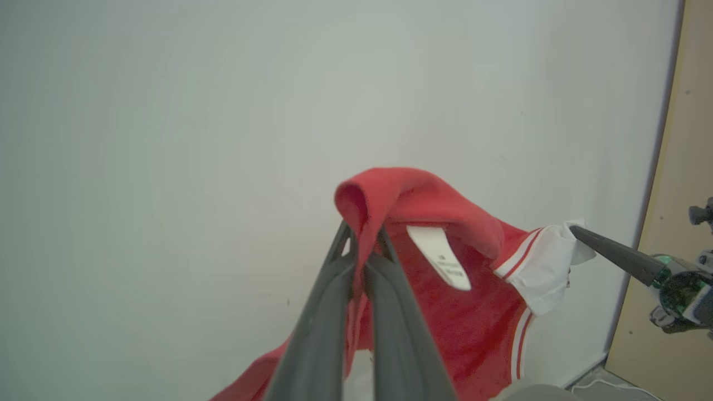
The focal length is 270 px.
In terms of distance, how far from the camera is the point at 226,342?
1.114 feet

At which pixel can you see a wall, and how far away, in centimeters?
[167, 140], 26.8 centimeters

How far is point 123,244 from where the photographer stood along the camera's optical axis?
27.6cm

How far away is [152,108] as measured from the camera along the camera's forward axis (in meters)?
0.257

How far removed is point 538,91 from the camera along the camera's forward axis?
1.765 ft

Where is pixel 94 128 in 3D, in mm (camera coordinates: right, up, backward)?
(-238, 58, -241)

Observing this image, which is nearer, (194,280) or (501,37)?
(194,280)

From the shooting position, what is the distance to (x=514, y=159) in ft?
1.790

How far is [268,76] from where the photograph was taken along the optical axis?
0.966 ft

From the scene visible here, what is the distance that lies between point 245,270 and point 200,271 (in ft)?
0.162

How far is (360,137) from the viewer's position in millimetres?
356

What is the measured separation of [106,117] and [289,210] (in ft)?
0.656

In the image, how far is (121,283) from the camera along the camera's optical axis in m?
0.281

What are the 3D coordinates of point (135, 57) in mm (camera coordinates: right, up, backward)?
(-201, 123, -243)

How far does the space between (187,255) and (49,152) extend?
0.157 m

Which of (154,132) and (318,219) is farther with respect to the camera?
(318,219)

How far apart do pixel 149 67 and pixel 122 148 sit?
8.1 centimetres

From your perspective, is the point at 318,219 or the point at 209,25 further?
the point at 318,219
